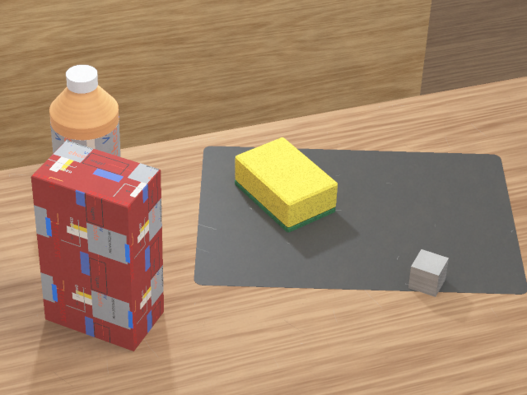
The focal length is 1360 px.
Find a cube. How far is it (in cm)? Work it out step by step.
Location: (428, 272)
Edge pixels: (421, 292), (434, 253)
Span in the image = √((434 − 421)² + (292 − 253)²) = 41 px
Real span ≈ 3.9 cm
Depth = focal length × real span ÷ span in the image = 1360 × 3.9 ÷ 41 = 129.4 cm
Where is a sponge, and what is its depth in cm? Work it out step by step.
Location: (286, 184)
Edge pixels: (250, 150), (322, 217)
Span in the image = √((322 − 250)² + (217 − 150)²) = 98 px
Real span ≈ 10.1 cm
Depth = focal length × real span ÷ span in the image = 1360 × 10.1 ÷ 98 = 140.2 cm
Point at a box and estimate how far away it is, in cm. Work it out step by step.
Location: (100, 243)
Edge pixels: (38, 247), (161, 244)
Span in the image = √((161 − 38)² + (247 − 244)²) = 123 px
Real span ≈ 10.7 cm
Depth = focal length × real span ÷ span in the image = 1360 × 10.7 ÷ 123 = 118.3 cm
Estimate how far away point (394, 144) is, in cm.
146.4
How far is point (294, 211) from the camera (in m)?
1.329
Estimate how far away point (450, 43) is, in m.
3.086
